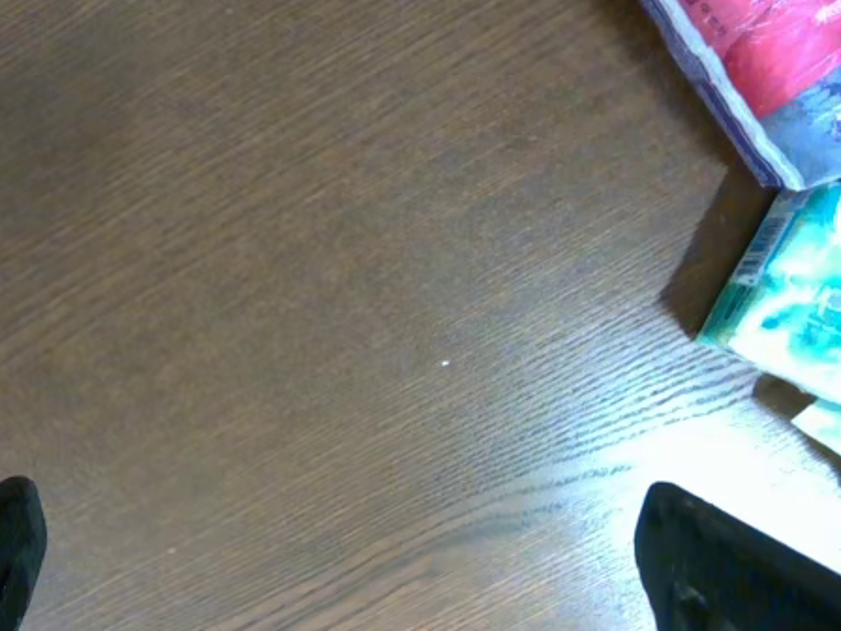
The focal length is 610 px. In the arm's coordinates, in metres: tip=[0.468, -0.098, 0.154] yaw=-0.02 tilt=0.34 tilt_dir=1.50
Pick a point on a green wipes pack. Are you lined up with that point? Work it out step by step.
Green wipes pack: at (840, 258)
Where the gripper would land: (330, 342)
Gap right in the image ≈ 0.188 m
Gap up in the image ≈ 0.038 m
Image right, in the arm's axes = (cos(yaw), sin(yaw)) = (cos(-0.02), sin(-0.02)) = (1.000, -0.020)
Image up, in the arm's axes = (-sin(yaw), cos(yaw)) = (0.020, 1.000)
Move = gap right * image right + gap up * image up = 0.188 * (1.000, -0.020) + 0.038 * (0.020, 1.000) = (0.189, 0.034) m
Goal = tip + move = (0.468, -0.098) + (0.189, 0.034) = (0.657, -0.064) m
Distance to move = sqrt(0.189^2 + 0.034^2) = 0.192 m
Lined up (within 0.02 m)? 0.192 >= 0.02, so no
